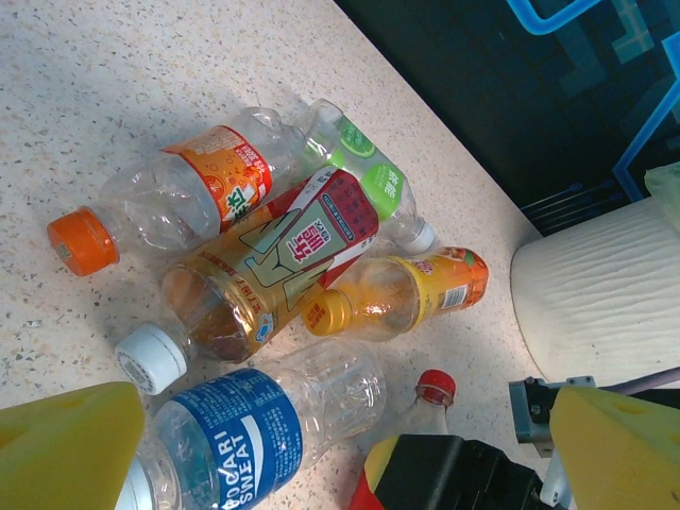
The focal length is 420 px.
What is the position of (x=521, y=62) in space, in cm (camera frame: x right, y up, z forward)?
(22.5, 23.9, 50.8)

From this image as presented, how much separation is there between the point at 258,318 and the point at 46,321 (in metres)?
0.10

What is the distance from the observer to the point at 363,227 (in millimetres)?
279

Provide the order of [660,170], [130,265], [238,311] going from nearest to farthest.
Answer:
[238,311] < [130,265] < [660,170]

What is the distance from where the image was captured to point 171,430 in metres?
0.18

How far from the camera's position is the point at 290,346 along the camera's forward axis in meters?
0.29

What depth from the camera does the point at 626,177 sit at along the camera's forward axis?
62.2 centimetres

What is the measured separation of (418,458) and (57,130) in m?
0.27

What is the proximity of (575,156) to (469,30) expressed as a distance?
10.22 inches

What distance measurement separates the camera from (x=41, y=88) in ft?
0.75

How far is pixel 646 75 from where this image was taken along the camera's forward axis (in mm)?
496

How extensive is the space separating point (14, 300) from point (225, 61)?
9.15 inches

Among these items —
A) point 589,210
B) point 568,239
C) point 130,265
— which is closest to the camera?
point 130,265

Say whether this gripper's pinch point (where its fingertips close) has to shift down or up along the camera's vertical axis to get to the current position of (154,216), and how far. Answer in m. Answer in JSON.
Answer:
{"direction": "up", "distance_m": 0.054}

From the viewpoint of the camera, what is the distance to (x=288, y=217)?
9.50 inches

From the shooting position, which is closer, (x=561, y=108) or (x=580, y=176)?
(x=561, y=108)

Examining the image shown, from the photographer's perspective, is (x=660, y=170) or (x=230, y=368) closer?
(x=230, y=368)

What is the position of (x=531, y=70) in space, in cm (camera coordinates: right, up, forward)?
(24.1, 23.1, 51.5)

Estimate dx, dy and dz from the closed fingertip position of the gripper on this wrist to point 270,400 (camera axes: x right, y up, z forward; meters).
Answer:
(-0.035, -0.037, 0.108)

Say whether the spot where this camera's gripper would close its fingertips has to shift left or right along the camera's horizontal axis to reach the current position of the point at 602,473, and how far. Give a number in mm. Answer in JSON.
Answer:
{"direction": "right", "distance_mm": 48}

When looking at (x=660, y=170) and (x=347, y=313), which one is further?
(x=660, y=170)

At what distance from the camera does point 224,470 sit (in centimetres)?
17.2

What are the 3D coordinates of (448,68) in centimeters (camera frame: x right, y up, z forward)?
(14.1, 24.0, 53.2)

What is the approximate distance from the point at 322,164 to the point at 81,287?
0.556 ft

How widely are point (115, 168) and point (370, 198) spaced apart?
17.6 cm

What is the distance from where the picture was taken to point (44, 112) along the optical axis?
0.735ft

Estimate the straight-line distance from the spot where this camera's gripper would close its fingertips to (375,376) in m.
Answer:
0.16
